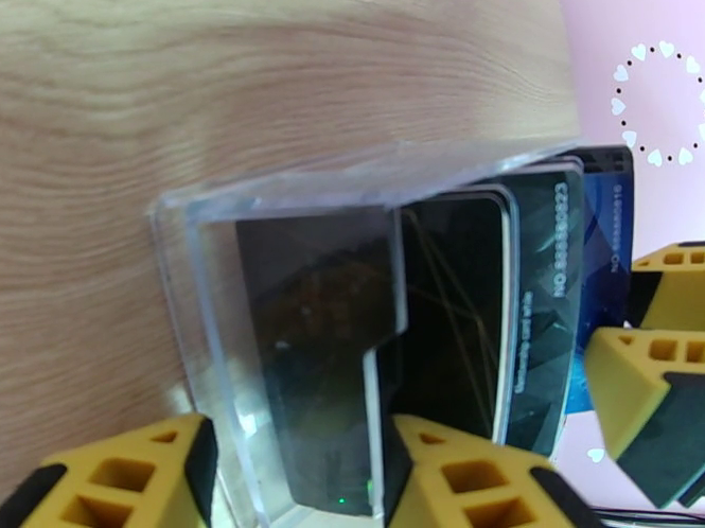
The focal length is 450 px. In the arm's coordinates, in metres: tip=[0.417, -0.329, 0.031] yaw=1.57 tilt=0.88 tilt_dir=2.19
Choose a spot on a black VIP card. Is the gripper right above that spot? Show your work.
Black VIP card: pixel (547, 193)
Going straight down, the gripper lands at: (269, 418)
Offset right in the picture ≈ 0.037 m
Offset up in the picture ≈ 0.053 m
Picture right, in the arm's axes = (cos(yaw), sin(yaw)) = (cos(1.57), sin(1.57)) = (0.001, 1.000)
Picture up, in the arm's axes = (-sin(yaw), cos(yaw)) = (-1.000, 0.001)
Move = offset right * picture right + offset up * picture up = 0.037 * (0.001, 1.000) + 0.053 * (-1.000, 0.001) = (-0.053, 0.037) m
Target = tip + move = (0.417, -0.329) + (-0.053, 0.037) = (0.364, -0.292) m
Distance to move = sqrt((-0.053)^2 + 0.037^2) = 0.065 m
Lined up (within 0.02 m)? 0.065 >= 0.02, so no
